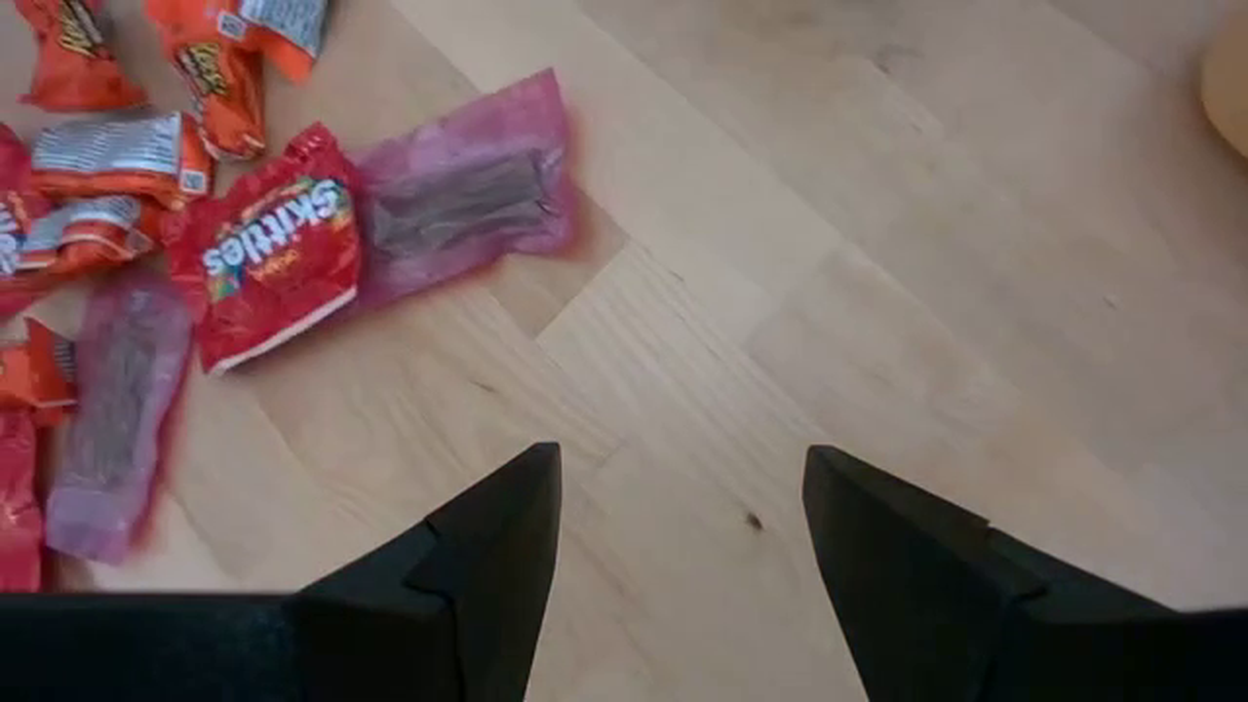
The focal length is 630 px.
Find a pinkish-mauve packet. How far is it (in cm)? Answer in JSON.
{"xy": [137, 328], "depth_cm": 24.3}
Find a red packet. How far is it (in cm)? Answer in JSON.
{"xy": [262, 244], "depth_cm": 23.1}
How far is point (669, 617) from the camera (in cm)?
19.0
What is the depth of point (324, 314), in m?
0.225
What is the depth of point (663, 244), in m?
0.208
